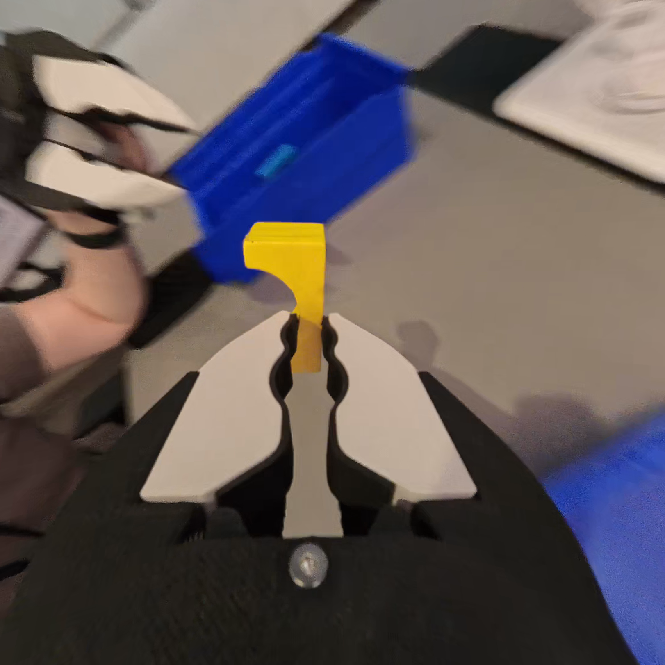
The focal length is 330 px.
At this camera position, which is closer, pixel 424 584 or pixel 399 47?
pixel 424 584

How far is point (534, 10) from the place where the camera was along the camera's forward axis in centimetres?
43.4

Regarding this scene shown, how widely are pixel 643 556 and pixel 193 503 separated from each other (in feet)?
0.858

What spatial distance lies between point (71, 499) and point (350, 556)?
0.053m

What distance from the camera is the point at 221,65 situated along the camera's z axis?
2302 mm

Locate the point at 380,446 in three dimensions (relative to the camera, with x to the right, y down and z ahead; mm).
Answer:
(10, 25, 74)

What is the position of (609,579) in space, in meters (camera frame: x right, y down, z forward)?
(0.158, 0.142, 0.199)

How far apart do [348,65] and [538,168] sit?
268mm

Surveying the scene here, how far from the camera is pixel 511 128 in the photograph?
1.216 ft

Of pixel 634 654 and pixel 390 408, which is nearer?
pixel 390 408

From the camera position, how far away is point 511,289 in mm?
296

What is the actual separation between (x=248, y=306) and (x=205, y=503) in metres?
0.385

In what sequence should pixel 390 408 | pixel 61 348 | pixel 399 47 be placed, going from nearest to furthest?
pixel 390 408 → pixel 61 348 → pixel 399 47

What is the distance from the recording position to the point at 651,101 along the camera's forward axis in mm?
306

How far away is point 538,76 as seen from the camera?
1.244 feet

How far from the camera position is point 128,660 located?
3.9cm

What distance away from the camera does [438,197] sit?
1.224 ft

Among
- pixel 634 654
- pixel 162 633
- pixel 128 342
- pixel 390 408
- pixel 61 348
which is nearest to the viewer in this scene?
pixel 162 633

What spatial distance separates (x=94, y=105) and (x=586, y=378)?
36.2 cm

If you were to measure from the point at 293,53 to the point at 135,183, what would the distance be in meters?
3.014

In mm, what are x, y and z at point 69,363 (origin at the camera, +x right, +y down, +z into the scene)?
(-377, 44, 449)

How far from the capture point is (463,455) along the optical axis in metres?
0.073

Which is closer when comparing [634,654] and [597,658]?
[597,658]
